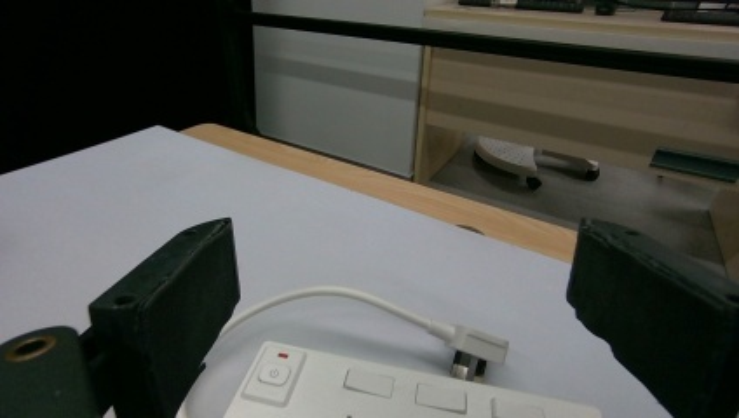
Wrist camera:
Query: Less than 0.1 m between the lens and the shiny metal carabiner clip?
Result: I can't find the shiny metal carabiner clip in this picture.
